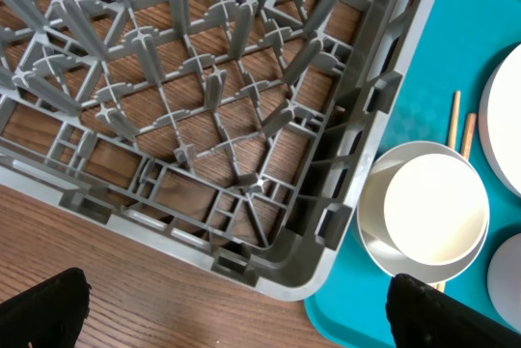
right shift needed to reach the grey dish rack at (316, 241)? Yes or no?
yes
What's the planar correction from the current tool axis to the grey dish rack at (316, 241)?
right 53 millimetres / down 61 millimetres
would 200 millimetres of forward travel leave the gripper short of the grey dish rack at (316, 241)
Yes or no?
no
